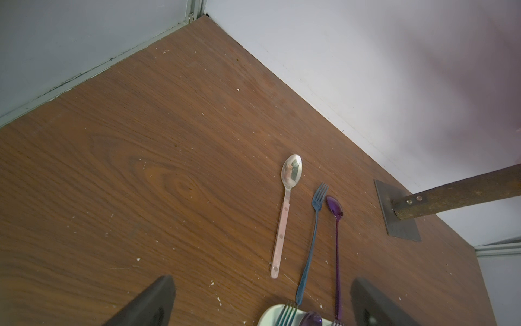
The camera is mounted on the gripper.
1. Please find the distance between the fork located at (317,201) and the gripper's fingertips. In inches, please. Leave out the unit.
12.5
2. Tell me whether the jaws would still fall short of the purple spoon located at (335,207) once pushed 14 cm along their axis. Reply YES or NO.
YES
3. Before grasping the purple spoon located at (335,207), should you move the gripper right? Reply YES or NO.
YES
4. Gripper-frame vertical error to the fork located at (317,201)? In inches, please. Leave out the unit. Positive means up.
-5.2
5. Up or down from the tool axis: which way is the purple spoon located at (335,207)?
down
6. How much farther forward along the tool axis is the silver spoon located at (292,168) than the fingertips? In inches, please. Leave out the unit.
10.7
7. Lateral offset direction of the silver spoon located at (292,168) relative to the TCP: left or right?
right
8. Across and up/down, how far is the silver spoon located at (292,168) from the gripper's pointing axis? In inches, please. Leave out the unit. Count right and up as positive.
(2.5, -2.5)
